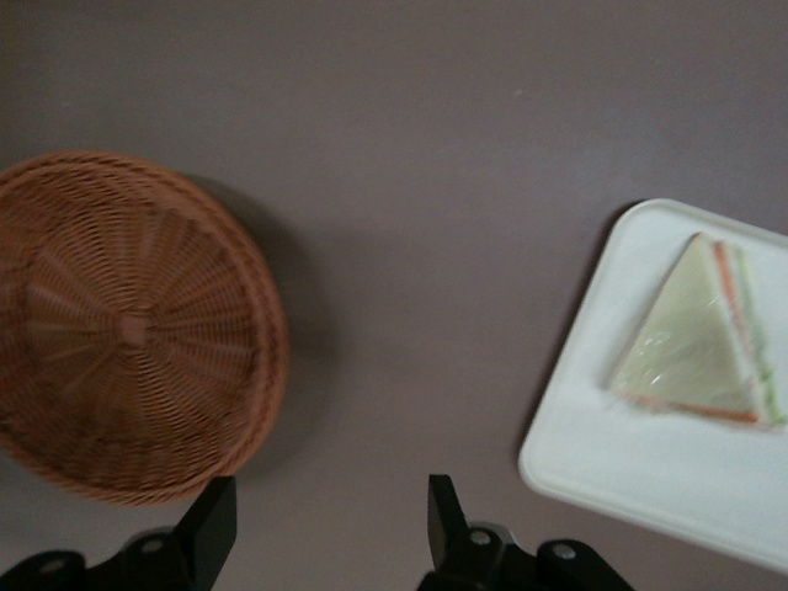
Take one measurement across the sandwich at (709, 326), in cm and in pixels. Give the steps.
Real span ≈ 14.9 cm
Edge pixels: (696, 415), (723, 239)
Apparent span = √((723 - 696)² + (415 - 239)²) = 178 px
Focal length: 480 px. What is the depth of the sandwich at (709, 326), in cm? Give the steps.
Distance from the camera = focal length × real span / apparent span = 480 × 14.9 / 178 = 40.2 cm
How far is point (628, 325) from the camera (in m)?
0.395
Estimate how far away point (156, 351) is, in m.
0.419
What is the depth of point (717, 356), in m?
0.393
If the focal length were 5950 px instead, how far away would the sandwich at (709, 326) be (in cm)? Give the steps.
Distance from the camera = focal length × real span / apparent span = 5950 × 14.9 / 178 = 498.1 cm
